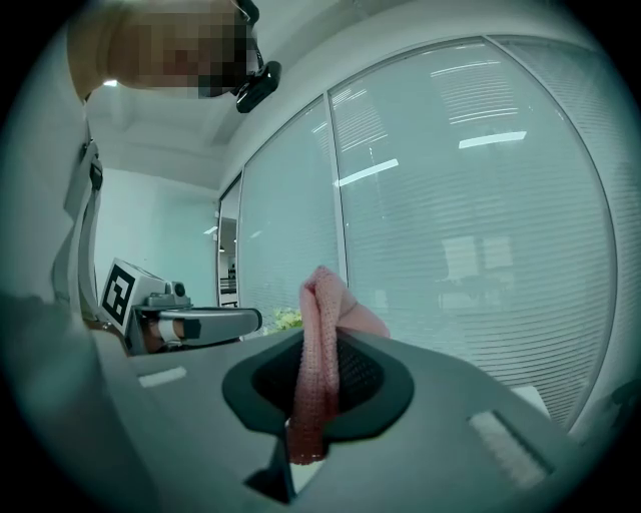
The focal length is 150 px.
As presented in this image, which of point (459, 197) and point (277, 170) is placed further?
point (277, 170)

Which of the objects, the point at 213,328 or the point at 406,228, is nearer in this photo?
the point at 213,328

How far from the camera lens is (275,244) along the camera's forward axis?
35.63 inches

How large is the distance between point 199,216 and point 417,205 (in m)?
2.355

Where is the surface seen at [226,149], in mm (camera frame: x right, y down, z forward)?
(-1561, -1619, 1935)

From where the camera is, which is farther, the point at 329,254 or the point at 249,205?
the point at 249,205

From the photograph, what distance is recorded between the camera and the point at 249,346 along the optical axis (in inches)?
2.69

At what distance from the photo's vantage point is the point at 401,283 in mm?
464

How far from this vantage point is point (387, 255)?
19.72 inches

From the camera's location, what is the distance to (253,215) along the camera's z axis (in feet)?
3.686

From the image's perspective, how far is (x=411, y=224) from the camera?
0.457m

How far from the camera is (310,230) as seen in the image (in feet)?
2.410

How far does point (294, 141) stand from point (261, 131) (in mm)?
685

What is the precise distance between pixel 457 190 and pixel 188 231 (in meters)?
2.472

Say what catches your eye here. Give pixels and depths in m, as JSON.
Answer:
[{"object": "cloth", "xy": [317, 351], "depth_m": 0.091}]

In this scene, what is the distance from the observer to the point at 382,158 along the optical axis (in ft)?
1.740

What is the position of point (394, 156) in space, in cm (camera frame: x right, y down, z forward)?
(27.3, -36.0, 50.0)

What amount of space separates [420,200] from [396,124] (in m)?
0.370
